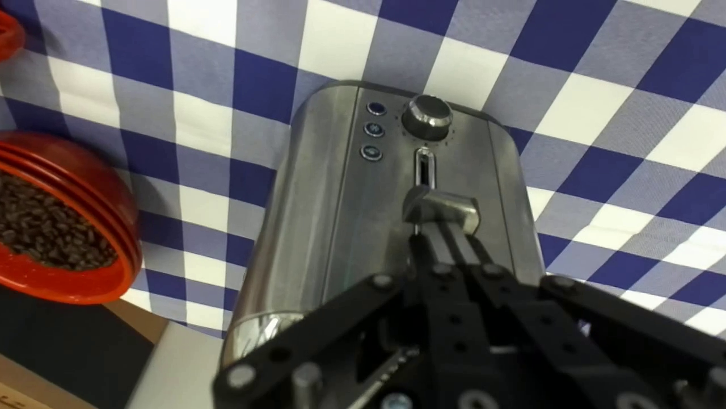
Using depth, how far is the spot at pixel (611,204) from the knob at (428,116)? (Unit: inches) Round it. Estimated: 7 inches.
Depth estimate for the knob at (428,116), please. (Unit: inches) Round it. Maybe 9 inches.
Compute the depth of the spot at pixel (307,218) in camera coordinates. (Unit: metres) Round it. Its depth is about 0.19 metres.
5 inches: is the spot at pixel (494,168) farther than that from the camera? Yes
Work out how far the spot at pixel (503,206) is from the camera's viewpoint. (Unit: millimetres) Roughly 212 millimetres.
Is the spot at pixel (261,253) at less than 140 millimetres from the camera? No
